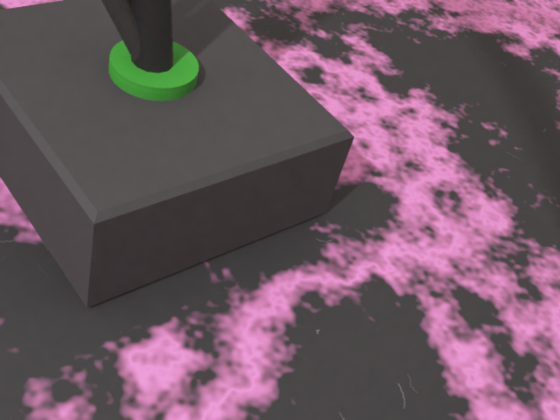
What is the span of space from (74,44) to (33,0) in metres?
0.10

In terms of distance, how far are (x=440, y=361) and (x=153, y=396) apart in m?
0.09

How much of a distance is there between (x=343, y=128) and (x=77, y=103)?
0.280 feet

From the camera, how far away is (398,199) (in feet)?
0.97

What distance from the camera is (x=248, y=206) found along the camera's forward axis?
0.24 meters

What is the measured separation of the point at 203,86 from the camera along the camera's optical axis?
0.25 meters

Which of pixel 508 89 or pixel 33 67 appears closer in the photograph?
pixel 33 67

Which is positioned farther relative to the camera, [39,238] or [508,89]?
[508,89]

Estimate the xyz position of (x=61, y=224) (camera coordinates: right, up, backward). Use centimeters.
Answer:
(-6.3, -0.4, -22.1)

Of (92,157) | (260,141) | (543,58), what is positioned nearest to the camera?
(92,157)

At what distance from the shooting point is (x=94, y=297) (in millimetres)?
225

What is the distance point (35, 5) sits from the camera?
0.864 ft

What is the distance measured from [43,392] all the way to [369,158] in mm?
161

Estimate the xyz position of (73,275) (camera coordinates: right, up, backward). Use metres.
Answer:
(-0.061, -0.019, -0.226)

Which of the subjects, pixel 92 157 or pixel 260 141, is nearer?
pixel 92 157

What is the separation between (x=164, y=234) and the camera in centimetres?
22.5

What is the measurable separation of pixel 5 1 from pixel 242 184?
168mm

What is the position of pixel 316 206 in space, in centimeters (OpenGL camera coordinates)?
(1.3, 0.1, -27.1)

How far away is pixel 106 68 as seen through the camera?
0.811ft

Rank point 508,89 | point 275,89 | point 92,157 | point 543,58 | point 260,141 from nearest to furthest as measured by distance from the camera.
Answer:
point 92,157, point 260,141, point 275,89, point 508,89, point 543,58

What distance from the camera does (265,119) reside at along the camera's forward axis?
0.25 metres

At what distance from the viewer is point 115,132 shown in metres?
0.23

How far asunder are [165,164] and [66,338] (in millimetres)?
57
